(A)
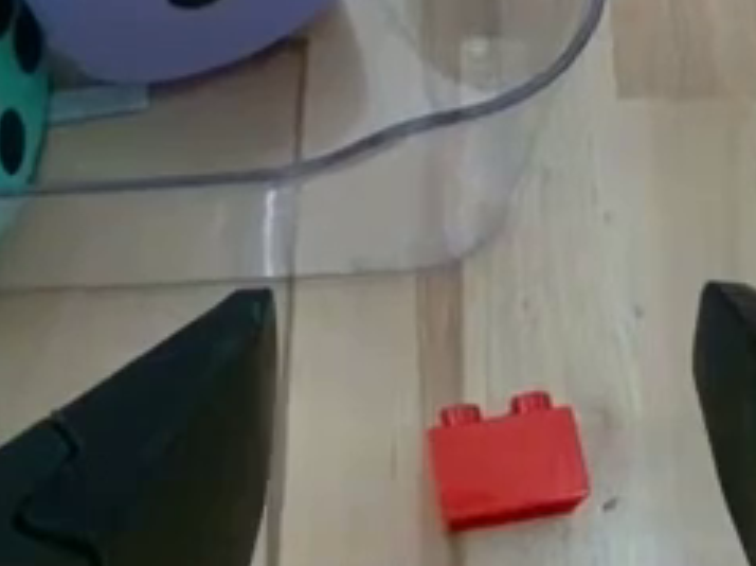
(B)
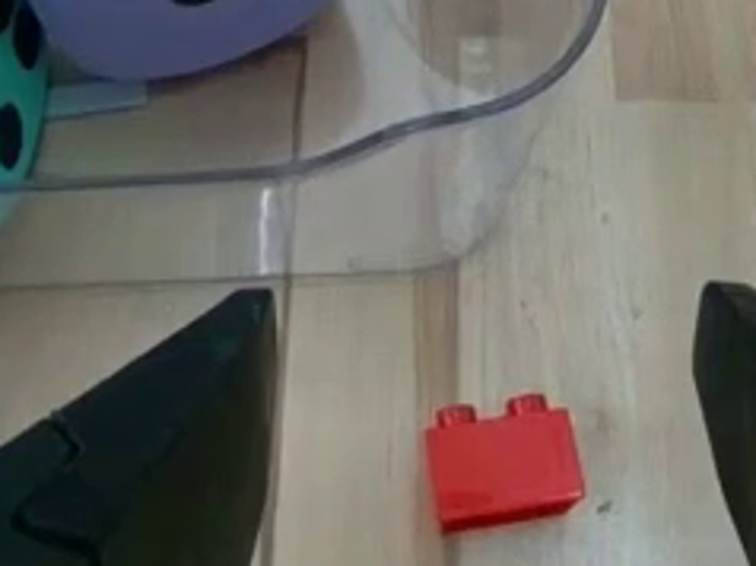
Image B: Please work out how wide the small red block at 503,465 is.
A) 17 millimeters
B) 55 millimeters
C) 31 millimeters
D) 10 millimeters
C
